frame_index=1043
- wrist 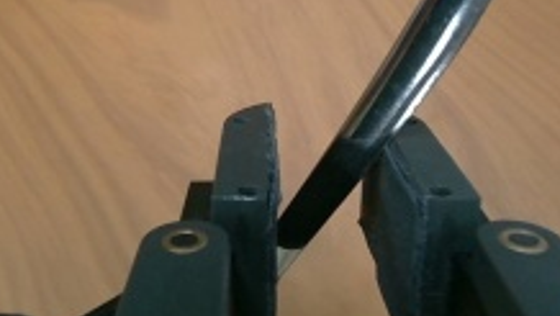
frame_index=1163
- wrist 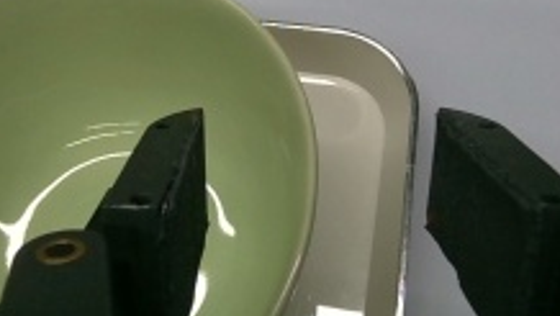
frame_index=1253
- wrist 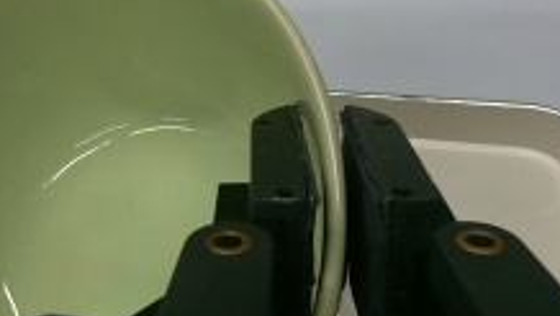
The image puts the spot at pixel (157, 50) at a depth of 158 mm.
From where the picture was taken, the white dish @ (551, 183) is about 195 mm away.
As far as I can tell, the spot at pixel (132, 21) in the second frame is 148 mm from the camera.
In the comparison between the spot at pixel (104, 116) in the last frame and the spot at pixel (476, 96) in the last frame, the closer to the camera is the spot at pixel (104, 116) in the last frame.
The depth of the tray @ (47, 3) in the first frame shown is 203 mm.
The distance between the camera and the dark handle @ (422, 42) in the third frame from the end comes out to 81 mm.
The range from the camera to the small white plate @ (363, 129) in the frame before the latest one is 187 mm.
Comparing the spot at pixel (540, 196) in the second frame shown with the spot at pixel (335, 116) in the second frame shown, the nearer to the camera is the spot at pixel (540, 196) in the second frame shown.
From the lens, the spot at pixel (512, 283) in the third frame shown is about 63 mm away.
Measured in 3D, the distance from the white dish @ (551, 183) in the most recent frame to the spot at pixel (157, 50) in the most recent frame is 140 mm.
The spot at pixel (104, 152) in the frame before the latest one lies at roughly 174 mm from the camera.
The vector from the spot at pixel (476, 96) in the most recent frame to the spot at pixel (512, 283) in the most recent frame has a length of 169 mm.
